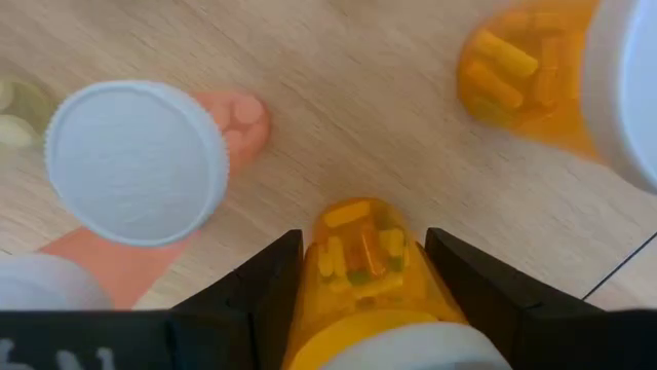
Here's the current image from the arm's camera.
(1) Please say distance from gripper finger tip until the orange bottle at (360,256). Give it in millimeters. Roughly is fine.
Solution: 26 mm
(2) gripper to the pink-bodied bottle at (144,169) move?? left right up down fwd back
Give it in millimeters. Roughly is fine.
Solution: 42 mm left, 39 mm up and 44 mm back
